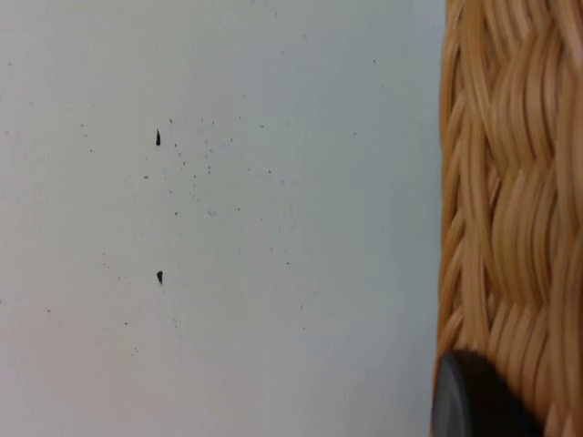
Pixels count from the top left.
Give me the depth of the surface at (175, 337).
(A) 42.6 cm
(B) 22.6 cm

(B) 22.6 cm

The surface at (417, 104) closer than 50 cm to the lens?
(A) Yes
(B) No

(A) Yes

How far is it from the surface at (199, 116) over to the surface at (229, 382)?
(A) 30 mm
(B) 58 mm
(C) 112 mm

(C) 112 mm

